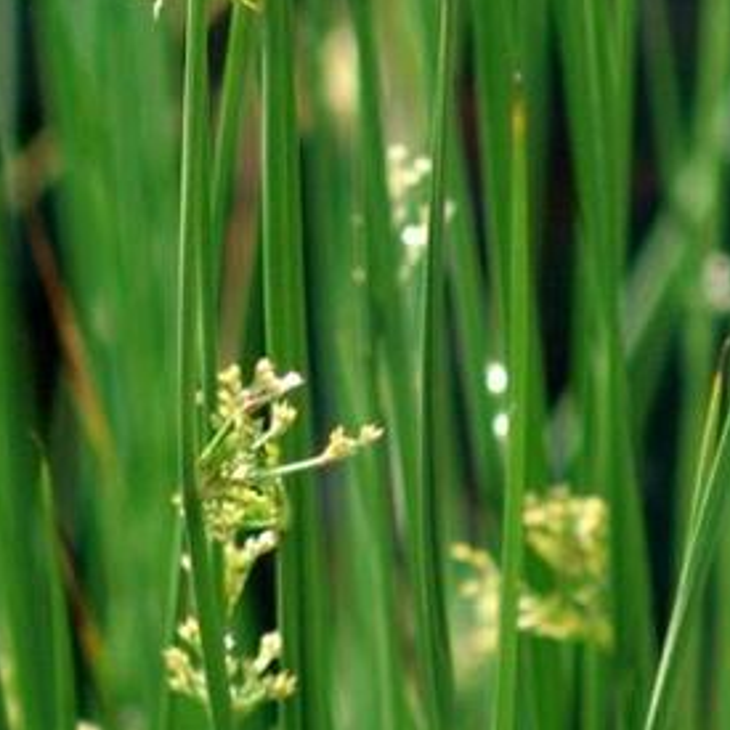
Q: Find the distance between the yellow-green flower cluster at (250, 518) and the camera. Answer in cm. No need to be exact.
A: About 60 centimeters.
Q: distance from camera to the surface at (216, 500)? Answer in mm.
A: It's 602 millimeters away.
